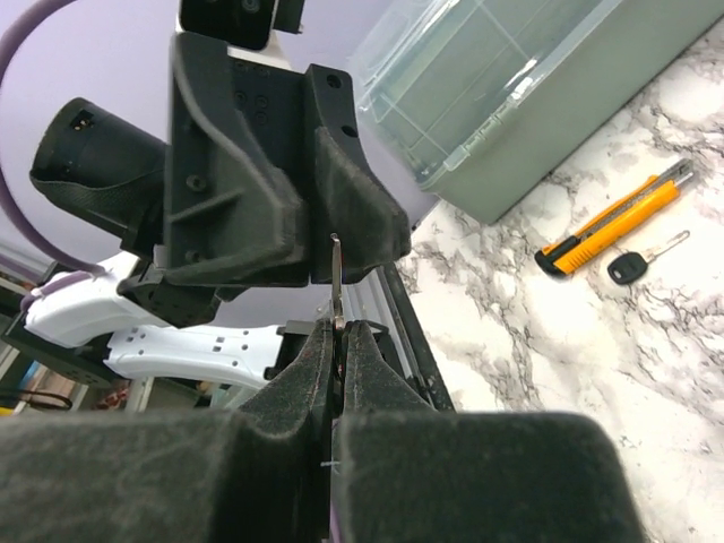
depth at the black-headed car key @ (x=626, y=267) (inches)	14.2
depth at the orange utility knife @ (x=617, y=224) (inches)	14.8
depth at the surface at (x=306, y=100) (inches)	8.0
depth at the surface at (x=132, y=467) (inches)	1.2
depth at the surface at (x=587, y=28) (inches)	14.9
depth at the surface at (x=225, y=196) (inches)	5.8
